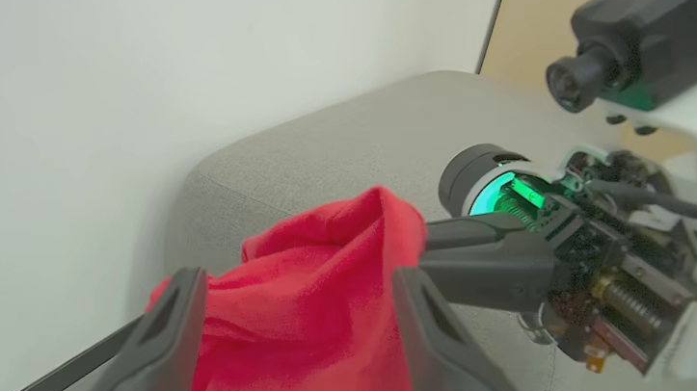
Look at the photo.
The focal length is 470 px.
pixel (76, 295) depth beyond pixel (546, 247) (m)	0.431
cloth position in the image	(290, 381)
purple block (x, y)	not visible
